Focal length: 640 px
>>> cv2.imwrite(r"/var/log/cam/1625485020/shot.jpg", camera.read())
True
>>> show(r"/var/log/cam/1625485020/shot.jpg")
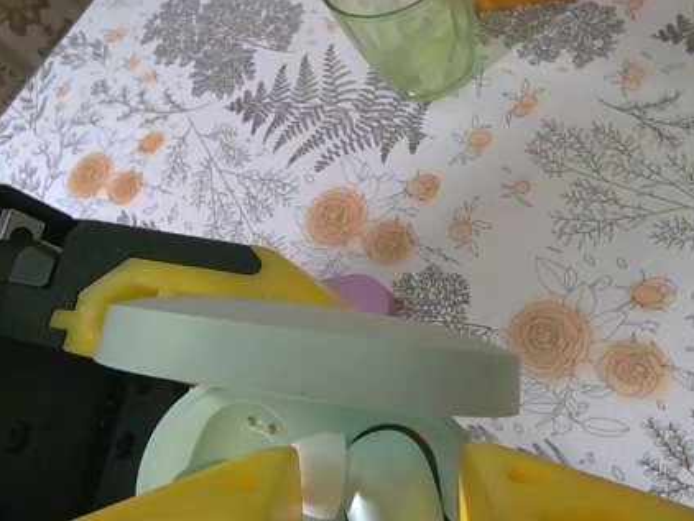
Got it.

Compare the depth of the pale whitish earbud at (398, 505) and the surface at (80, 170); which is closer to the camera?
The pale whitish earbud at (398, 505)
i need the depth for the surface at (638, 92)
Approx. 35.4 cm
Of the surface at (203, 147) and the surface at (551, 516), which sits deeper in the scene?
The surface at (203, 147)
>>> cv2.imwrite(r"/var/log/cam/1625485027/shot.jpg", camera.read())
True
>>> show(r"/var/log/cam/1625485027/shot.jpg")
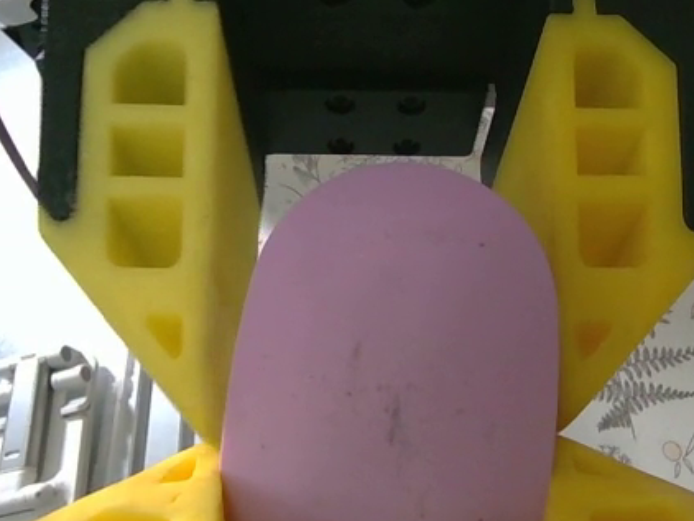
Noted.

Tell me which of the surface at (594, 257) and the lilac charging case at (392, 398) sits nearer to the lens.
The lilac charging case at (392, 398)
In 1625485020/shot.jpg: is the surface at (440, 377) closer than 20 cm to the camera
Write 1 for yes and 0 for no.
1
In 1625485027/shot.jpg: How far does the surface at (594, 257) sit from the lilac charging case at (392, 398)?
Approx. 4.2 cm
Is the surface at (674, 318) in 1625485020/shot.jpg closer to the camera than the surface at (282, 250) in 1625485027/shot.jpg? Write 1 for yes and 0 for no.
0
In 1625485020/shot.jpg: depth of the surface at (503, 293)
Approx. 33.9 cm
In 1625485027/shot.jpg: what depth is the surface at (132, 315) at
Approx. 8.9 cm
